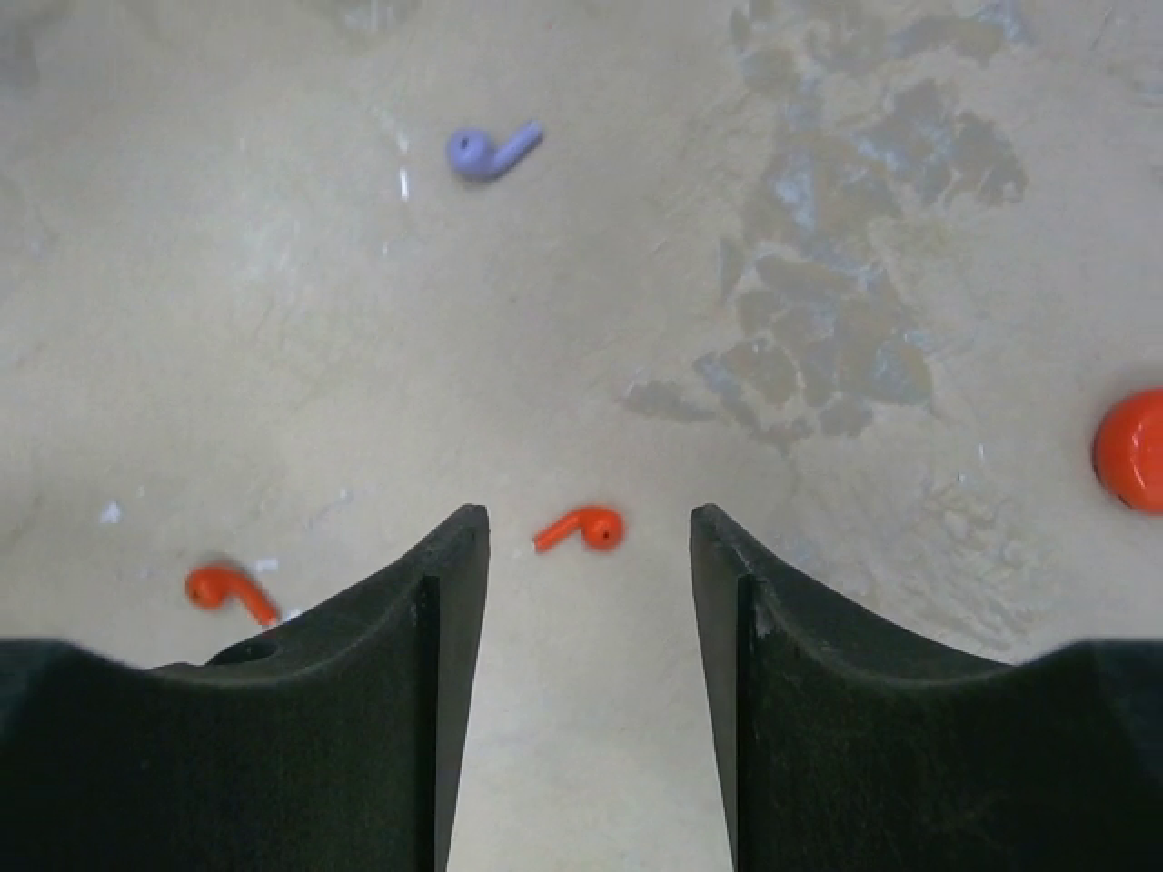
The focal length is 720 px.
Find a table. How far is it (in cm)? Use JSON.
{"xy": [546, 327], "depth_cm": 25.2}
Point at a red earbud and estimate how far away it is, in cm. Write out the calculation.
Location: (586, 525)
Edge pixels: (541, 529), (623, 527)
Span in the image = sqrt((623 - 541)**2 + (529 - 527)**2) = 82 px
Actual span ~ 3.0 cm
Depth = focal length * actual span / span in the image = 720 * 3.0 / 82 = 26.3 cm
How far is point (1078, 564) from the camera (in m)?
0.28
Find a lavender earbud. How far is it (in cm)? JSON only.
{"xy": [486, 151], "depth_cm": 23.6}
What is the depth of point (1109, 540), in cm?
28.0
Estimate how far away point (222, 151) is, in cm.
23.7
